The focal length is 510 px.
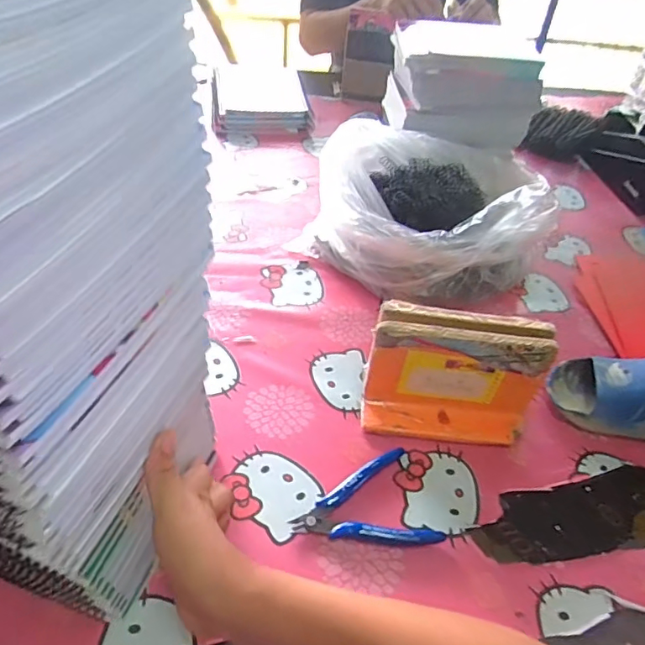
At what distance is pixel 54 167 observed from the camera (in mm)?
162

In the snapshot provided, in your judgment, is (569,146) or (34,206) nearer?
(34,206)

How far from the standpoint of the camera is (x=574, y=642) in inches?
14.80

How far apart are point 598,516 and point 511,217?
0.334 metres

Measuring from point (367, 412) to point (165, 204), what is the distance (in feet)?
1.045

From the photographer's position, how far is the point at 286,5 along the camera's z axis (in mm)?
1575

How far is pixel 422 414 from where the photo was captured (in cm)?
49.4

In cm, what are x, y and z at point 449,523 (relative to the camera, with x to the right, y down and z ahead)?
(10.8, 17.1, 43.4)

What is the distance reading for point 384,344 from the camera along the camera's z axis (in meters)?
0.454

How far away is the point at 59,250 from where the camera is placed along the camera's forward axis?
17.4 centimetres

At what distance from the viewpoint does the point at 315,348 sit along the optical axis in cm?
56.3

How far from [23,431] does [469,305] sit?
502 millimetres

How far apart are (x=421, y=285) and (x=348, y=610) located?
14.68 inches

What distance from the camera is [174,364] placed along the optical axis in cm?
30.9

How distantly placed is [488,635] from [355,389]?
0.259 m

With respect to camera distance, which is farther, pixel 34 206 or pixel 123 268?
pixel 123 268

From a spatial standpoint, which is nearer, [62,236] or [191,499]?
[62,236]

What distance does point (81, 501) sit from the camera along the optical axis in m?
0.257

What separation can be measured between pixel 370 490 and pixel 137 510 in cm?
20.0

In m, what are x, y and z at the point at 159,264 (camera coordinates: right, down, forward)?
(-0.078, -0.028, 0.244)

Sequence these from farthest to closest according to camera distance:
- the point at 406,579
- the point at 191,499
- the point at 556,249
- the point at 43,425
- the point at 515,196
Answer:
the point at 556,249, the point at 515,196, the point at 406,579, the point at 191,499, the point at 43,425

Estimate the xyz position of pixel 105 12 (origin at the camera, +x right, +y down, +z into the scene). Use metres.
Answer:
(-0.070, -0.101, 0.165)

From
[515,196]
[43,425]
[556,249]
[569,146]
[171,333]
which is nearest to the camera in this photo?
[43,425]
